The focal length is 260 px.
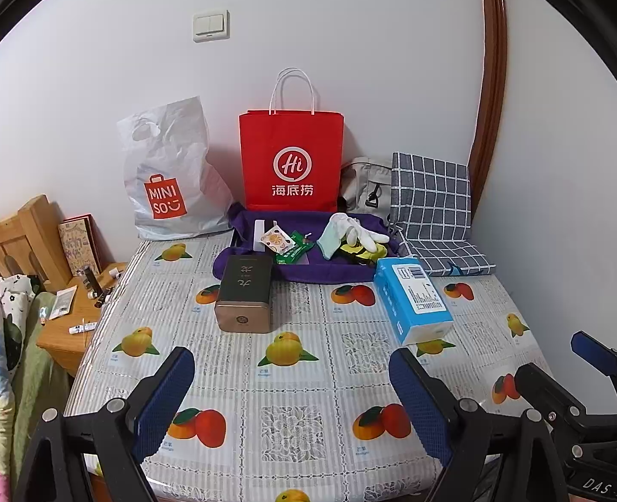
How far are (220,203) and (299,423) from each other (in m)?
0.479

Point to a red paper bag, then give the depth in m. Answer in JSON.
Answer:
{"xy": [292, 156], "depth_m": 0.564}

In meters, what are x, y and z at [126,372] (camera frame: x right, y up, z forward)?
(-0.276, -0.177, 0.298)

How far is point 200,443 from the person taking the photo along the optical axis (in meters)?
0.239

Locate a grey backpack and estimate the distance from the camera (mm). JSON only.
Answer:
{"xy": [365, 186], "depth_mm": 645}

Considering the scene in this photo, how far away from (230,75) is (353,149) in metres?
0.383

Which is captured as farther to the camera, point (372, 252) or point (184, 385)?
point (372, 252)

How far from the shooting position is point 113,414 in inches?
2.08

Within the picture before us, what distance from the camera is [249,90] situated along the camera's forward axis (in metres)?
0.559

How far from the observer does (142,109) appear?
0.524 metres

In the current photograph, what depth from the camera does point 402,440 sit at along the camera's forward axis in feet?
0.858

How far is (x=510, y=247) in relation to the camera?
62.4 cm

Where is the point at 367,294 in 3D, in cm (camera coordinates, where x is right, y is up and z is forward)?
(11.1, -7.9, 48.0)

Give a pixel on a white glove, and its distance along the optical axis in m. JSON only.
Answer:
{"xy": [330, 240], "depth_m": 0.549}

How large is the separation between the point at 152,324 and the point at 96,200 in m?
0.568

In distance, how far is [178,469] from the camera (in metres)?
0.204

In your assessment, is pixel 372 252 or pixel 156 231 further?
pixel 156 231

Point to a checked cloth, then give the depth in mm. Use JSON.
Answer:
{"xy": [433, 204], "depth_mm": 607}

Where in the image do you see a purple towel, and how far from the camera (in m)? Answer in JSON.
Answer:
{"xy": [322, 272], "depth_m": 0.478}

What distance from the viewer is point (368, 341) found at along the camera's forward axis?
39.6 cm

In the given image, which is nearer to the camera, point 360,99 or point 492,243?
point 360,99

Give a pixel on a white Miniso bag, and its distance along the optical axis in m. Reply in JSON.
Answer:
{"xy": [168, 174], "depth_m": 0.455}

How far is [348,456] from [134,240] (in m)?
0.852
